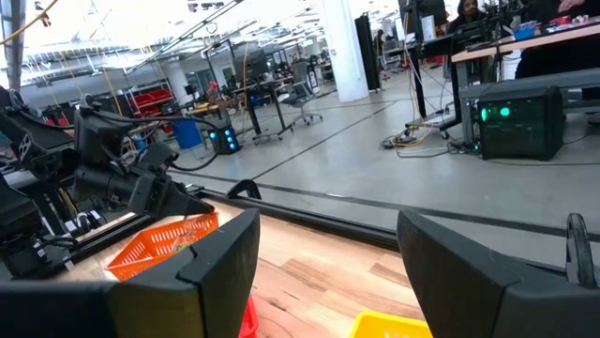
> Looking at this photo, what's the depth of point (399, 150)? In cm, please. Answer in JSON.
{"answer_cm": 337.1}
> Find the depth of point (120, 49). In cm, please. Answer in JSON.
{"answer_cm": 495.3}
> does point (420, 269) sit further than 5 centimeters away from the lens
Answer in JSON.
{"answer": true}
> point (221, 281) or point (346, 228) nearer to camera
Answer in JSON.
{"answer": "point (221, 281)"}
> What depth does the camera see point (548, 280) at? In cm, please. Answer in JSON.
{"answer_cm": 6.1}
> How far is point (232, 125) from where the picture was taken? In cm, please. Answer in JSON.
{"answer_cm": 520.7}
